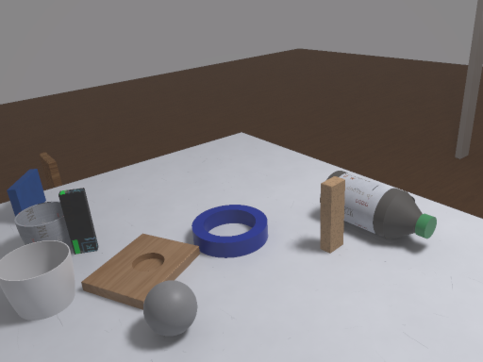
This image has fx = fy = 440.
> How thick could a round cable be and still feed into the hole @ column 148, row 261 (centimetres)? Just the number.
4.2
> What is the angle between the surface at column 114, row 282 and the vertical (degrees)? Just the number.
90
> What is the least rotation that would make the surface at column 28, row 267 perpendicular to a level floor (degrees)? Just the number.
7
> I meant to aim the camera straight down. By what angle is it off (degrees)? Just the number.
66
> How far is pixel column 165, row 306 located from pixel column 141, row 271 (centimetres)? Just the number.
14.3
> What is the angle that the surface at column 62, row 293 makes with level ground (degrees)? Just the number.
81
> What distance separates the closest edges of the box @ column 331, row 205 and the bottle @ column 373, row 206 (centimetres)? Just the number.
3.0
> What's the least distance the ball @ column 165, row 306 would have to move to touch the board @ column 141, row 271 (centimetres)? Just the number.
2.3
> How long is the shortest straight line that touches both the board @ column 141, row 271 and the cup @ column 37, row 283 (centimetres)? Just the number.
0.7
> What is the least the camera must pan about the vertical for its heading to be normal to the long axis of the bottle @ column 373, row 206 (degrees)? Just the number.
50
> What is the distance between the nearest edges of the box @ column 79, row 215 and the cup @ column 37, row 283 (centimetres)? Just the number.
5.9
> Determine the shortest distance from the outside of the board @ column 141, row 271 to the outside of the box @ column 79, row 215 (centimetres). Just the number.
4.7
